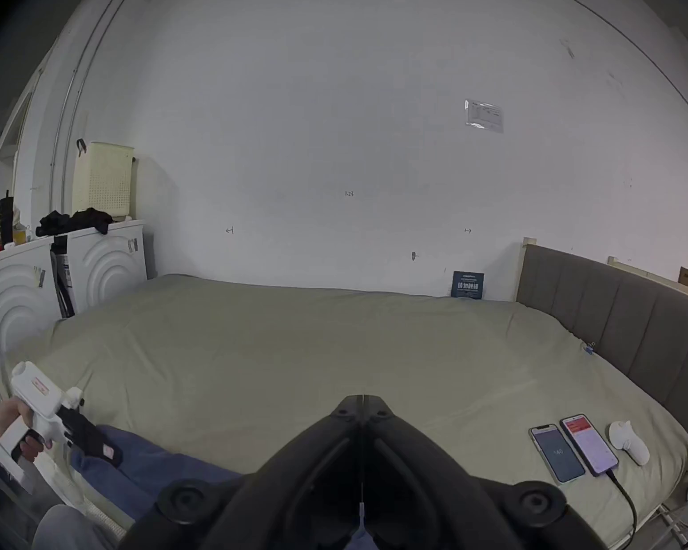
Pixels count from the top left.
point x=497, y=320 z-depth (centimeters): 84
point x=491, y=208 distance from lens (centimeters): 112
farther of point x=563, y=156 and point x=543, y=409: point x=563, y=156
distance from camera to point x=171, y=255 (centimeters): 136
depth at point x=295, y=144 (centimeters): 116
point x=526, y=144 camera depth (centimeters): 101
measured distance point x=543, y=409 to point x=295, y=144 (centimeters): 140
